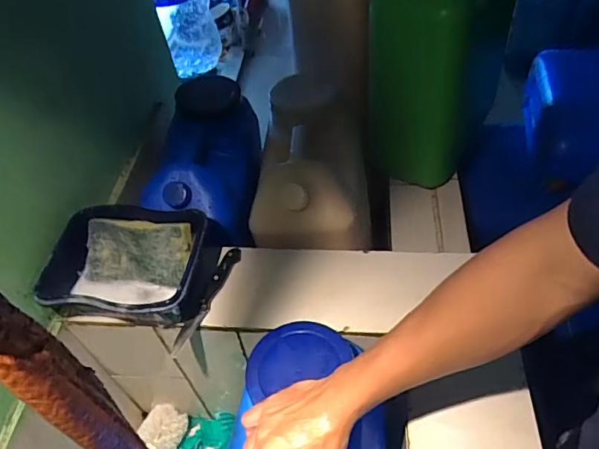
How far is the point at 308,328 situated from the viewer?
0.57m

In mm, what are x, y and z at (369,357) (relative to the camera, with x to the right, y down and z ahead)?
(66, 124, 462)

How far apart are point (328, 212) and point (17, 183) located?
44.8cm

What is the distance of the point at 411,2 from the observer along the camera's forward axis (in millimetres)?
706

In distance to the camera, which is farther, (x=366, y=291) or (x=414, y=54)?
(x=414, y=54)

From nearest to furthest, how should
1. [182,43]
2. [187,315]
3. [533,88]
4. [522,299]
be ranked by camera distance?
1. [522,299]
2. [187,315]
3. [533,88]
4. [182,43]

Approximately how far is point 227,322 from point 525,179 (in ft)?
2.47

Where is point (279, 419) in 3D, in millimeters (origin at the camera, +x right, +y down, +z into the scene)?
(-19, 187, 473)

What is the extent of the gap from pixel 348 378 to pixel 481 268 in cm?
15.9

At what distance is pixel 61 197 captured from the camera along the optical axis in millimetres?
750

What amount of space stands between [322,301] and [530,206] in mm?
555

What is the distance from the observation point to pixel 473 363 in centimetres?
44.2

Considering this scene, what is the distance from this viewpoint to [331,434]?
0.45 metres

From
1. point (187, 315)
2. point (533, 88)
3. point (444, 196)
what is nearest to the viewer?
point (187, 315)

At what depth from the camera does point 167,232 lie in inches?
26.75

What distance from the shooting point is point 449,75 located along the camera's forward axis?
2.948 feet

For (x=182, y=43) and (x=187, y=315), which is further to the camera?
(x=182, y=43)

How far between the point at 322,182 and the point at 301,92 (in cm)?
23.5

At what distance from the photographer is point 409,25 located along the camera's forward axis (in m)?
0.73

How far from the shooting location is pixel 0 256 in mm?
686

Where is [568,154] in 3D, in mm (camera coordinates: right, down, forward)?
(580, -150, 1062)

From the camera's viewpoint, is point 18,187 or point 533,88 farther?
point 533,88

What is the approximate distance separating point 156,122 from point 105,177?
22.6cm
